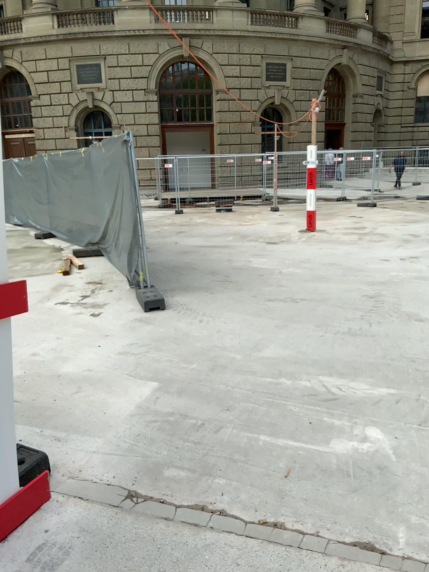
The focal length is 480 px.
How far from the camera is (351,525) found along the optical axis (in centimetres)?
218

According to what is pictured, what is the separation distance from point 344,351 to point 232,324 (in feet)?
3.99

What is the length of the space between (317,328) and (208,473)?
99.0 inches

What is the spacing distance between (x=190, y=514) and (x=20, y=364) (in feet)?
7.83

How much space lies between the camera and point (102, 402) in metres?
3.38

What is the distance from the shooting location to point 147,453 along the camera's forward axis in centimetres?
277

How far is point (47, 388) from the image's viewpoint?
3.59 metres

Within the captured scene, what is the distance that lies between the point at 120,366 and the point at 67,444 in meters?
1.14

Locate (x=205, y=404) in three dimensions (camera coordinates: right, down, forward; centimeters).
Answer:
(-7, 84, 332)

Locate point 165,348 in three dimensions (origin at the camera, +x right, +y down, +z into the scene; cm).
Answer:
(-46, 59, 433)

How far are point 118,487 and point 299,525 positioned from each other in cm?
93

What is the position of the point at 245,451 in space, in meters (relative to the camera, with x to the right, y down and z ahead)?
(0.18, 0.97, 2.77)

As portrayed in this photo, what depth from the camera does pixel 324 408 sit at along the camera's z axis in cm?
322

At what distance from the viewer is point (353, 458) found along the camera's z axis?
268 cm

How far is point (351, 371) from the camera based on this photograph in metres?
3.80

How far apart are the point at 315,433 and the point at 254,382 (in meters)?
0.79

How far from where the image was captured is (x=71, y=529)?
2135mm

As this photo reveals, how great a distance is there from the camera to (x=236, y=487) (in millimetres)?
2453
